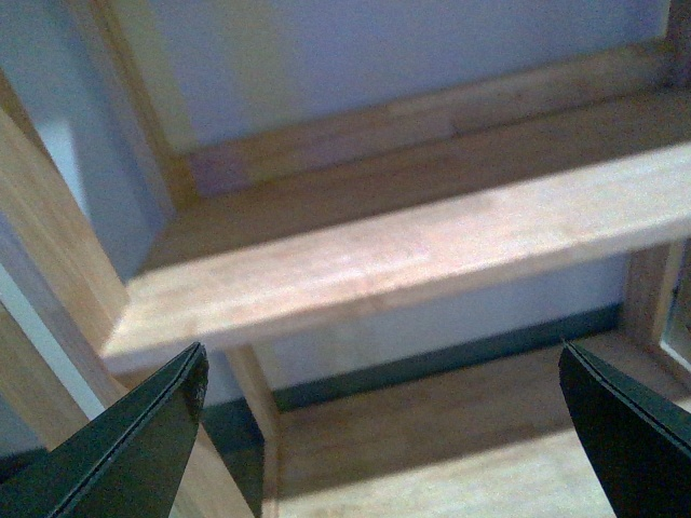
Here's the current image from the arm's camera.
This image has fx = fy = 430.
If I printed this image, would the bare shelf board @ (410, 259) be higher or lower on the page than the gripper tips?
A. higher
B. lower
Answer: A
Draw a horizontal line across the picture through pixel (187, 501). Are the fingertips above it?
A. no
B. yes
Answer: B
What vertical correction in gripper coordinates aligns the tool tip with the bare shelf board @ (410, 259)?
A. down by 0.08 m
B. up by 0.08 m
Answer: A
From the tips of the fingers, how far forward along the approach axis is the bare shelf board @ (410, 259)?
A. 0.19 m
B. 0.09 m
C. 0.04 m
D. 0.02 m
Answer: A
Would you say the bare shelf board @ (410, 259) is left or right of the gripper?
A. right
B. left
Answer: A
